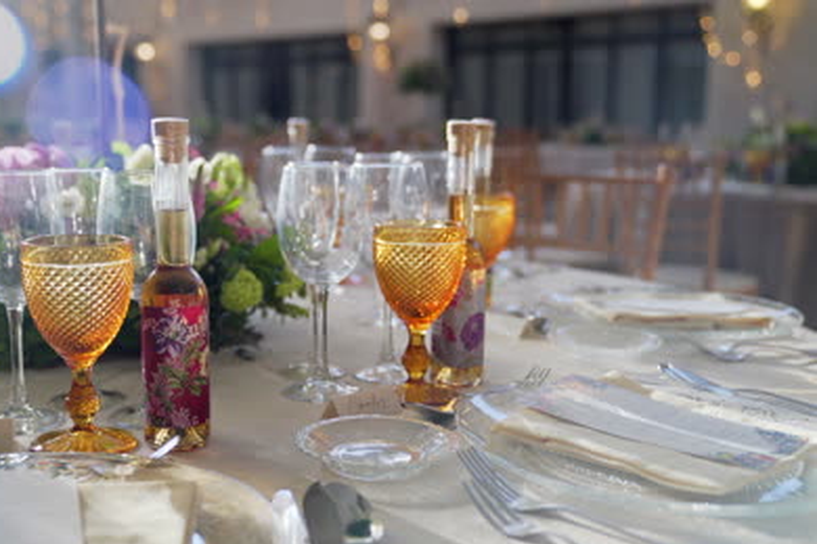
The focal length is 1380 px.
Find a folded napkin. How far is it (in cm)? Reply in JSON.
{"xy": [652, 436], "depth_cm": 103.2}
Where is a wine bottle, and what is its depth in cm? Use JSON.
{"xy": [174, 304], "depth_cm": 106.5}
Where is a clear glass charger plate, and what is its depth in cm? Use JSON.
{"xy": [677, 310], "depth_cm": 143.6}
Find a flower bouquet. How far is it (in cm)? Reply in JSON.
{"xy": [218, 264], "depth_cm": 134.5}
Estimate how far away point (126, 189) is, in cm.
115.3
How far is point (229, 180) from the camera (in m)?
1.47
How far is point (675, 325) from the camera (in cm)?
139.9
